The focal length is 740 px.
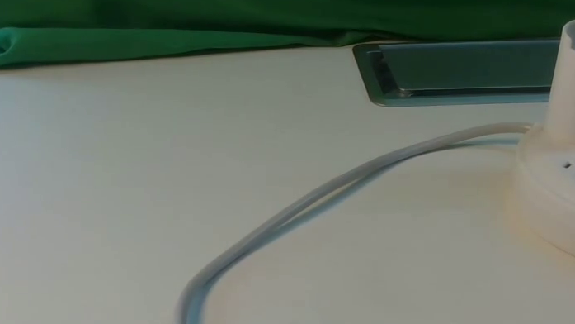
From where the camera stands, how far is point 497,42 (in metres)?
0.605

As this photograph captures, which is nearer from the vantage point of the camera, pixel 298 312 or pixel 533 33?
pixel 298 312

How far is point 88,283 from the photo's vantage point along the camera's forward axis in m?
0.354

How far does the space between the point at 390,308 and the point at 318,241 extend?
60 mm

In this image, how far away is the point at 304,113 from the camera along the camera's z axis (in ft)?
1.670

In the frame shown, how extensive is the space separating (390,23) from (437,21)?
0.037m

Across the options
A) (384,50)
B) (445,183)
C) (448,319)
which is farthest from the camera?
(384,50)

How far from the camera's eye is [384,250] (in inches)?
14.83

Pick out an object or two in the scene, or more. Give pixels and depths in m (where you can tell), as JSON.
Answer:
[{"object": "white desk", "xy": [25, 240], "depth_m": 0.385}, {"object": "grey cord", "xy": [288, 216]}]

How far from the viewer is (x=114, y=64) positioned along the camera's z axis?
58.4 cm

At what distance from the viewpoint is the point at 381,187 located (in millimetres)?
429

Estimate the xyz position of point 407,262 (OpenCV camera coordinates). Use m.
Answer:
(0.059, 0.050, 0.369)

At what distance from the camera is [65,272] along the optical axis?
1.186 feet

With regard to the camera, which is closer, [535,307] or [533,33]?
[535,307]

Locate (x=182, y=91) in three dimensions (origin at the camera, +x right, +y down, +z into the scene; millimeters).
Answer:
(-76, -51, 541)

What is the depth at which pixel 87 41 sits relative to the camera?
58.0 centimetres

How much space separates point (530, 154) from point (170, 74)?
275 millimetres

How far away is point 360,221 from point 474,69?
213mm
